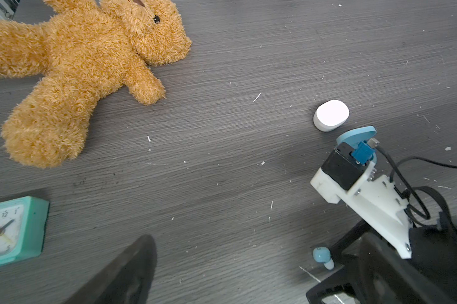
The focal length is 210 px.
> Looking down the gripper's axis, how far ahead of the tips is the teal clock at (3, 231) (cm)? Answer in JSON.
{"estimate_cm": 10.1}
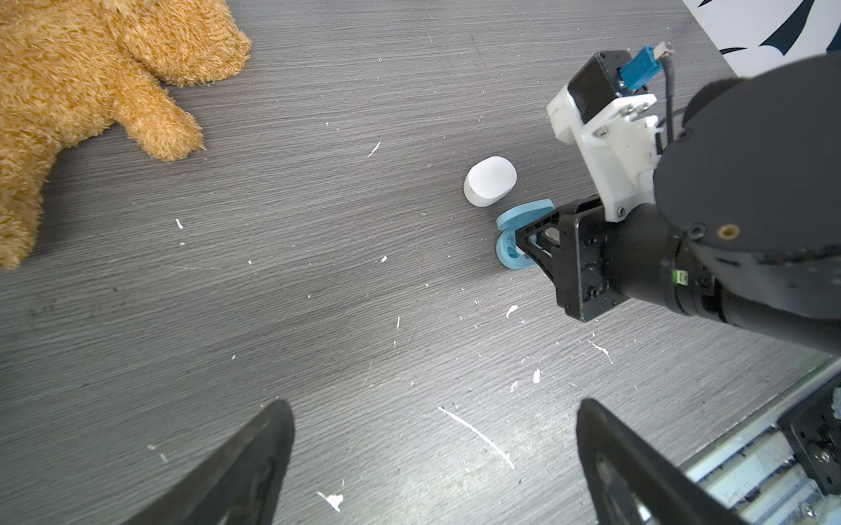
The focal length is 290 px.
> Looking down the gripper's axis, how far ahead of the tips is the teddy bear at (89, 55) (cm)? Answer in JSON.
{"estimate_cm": 20.4}
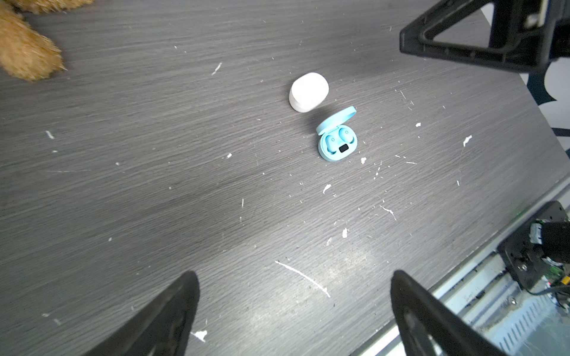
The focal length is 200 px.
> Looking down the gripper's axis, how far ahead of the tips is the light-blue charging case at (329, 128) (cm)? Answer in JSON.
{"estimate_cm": 19.3}
